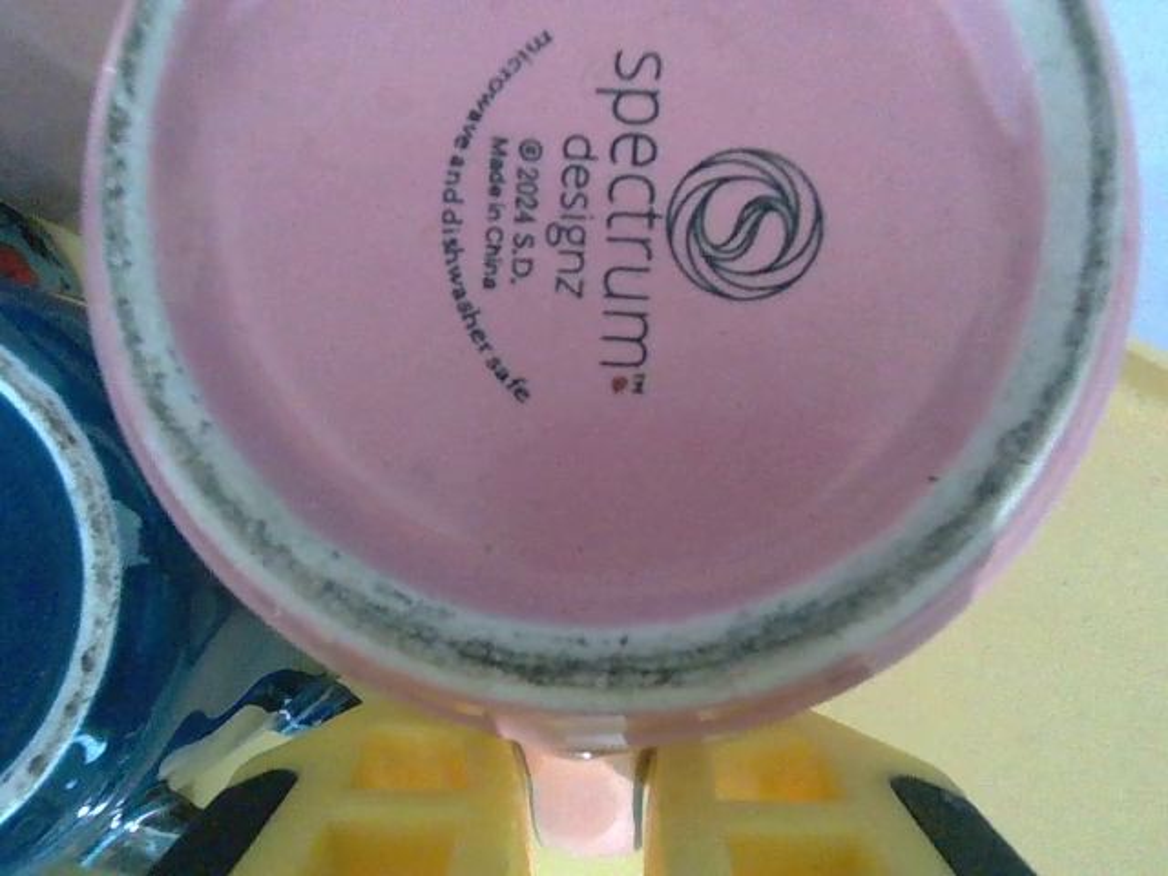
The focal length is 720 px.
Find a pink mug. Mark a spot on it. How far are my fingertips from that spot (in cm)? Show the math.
Where the fingertips would meet: at (590, 694), depth ≈ 9.4 cm
Pink mug: at (606, 369), depth ≈ 6.0 cm
Ahead = object depth - fingertip depth = 6.0 - 9.4 = -3.4 cm
Right of the fingertips ≈ 0.1 cm
Down from the fingertips ≈ -3.9 cm
Distance = sqrt(ahead^2 + right^2 + down^2) = sqrt((-3.4)^2 + 0.1^2 + (-3.9)^2) = 5.2 cm
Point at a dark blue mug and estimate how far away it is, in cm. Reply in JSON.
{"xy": [135, 665], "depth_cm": 8.6}
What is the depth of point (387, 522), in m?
0.058
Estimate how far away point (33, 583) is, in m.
0.087
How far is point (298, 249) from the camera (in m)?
0.063
